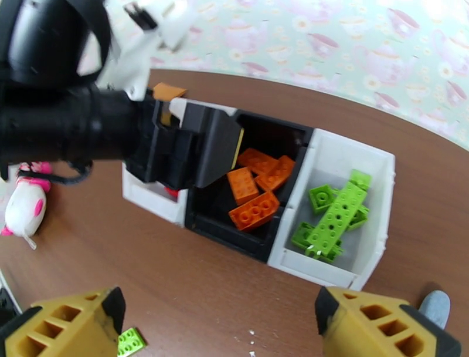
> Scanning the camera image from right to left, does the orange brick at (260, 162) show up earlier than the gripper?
yes
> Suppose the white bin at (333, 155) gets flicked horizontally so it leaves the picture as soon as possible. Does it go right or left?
right
